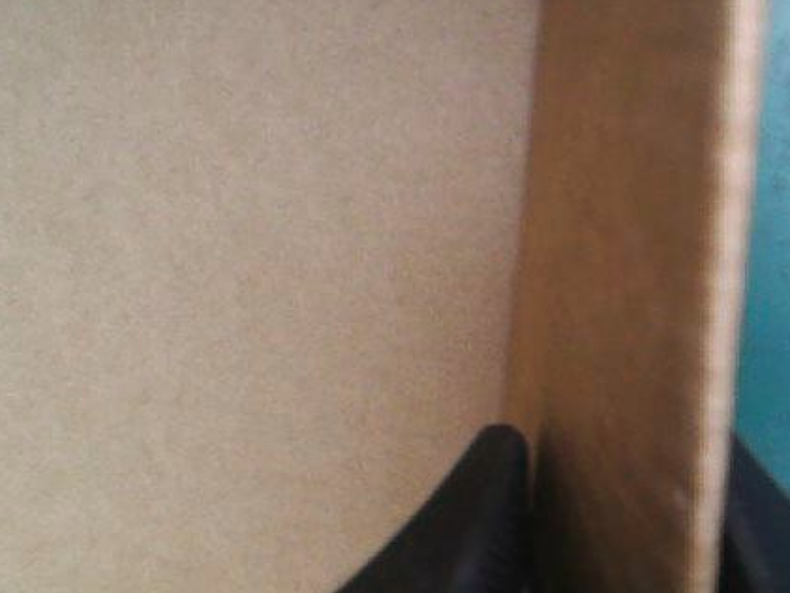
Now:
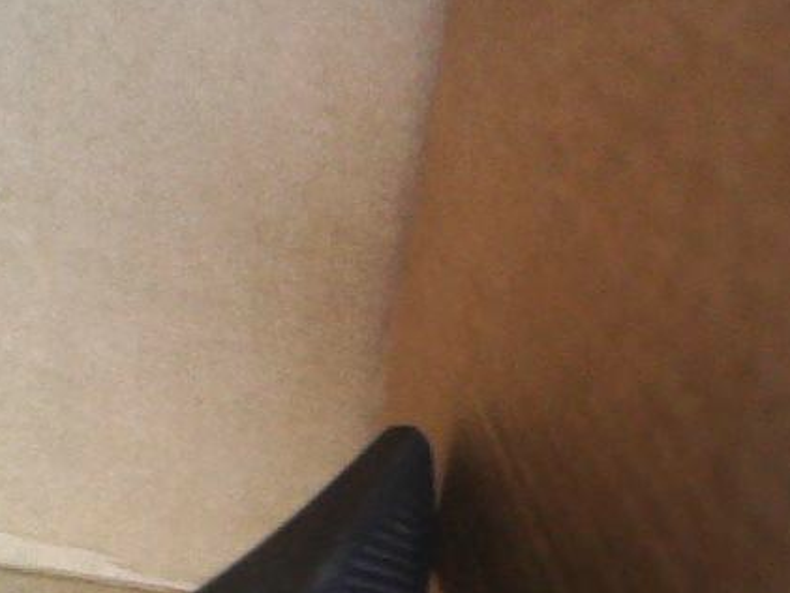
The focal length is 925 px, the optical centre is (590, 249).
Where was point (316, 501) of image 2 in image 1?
on the gripper
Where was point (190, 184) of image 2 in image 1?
out of view
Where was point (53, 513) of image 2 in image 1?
out of view
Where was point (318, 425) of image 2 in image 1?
[64, 552]
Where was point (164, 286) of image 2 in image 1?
out of view
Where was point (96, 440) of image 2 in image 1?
out of view
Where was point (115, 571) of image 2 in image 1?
out of view
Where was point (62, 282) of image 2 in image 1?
out of view
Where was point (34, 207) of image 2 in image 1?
out of view
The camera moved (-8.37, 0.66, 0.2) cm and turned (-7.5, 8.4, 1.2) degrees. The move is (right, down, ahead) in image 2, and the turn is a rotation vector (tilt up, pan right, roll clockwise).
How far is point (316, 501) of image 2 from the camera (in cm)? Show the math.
Same point in image 1: it moves with the camera, so can't triangulate
Estimated depth ≈ 9.7 cm
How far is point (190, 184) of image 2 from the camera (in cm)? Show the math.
Same point in image 1: out of view, so can't triangulate
Estimated depth ≈ 17.3 cm
